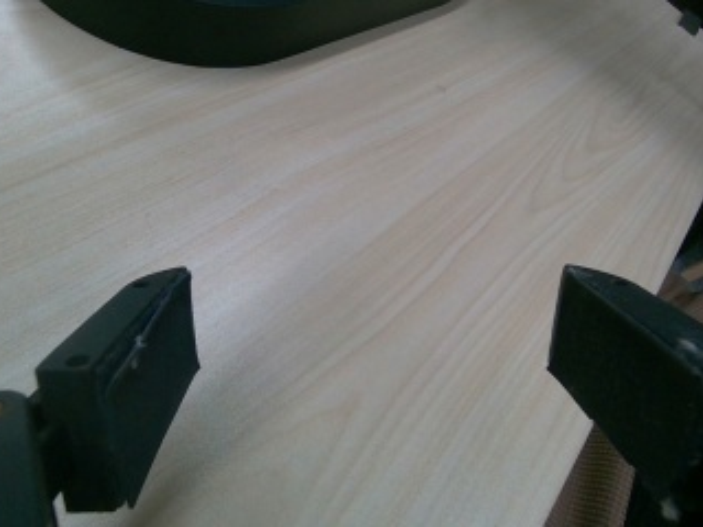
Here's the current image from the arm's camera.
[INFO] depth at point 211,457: 0.129 metres.
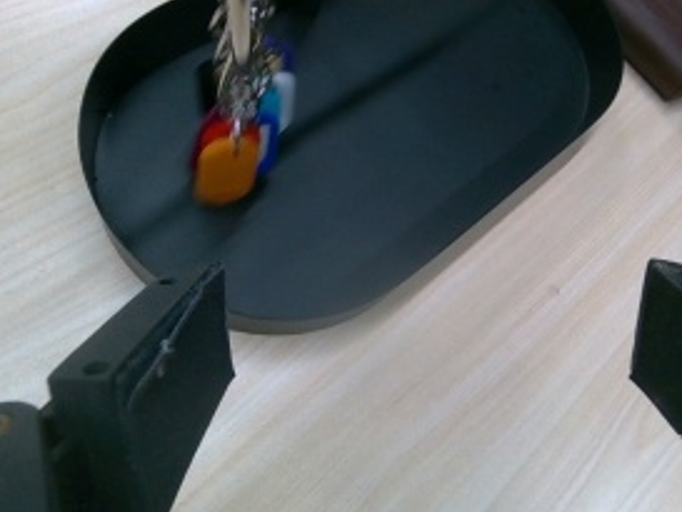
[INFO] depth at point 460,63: 0.295 metres.
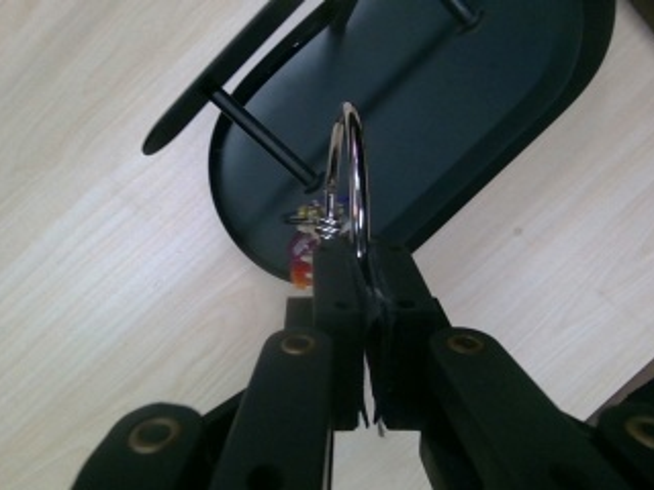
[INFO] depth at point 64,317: 0.300 metres.
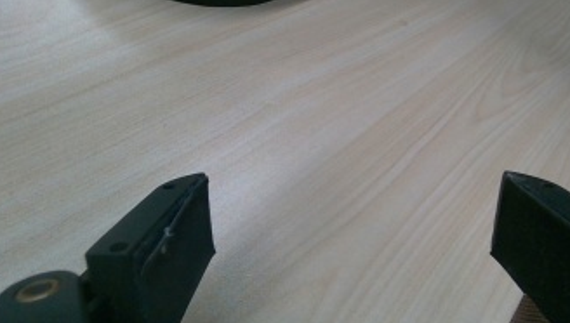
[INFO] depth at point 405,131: 0.199 metres.
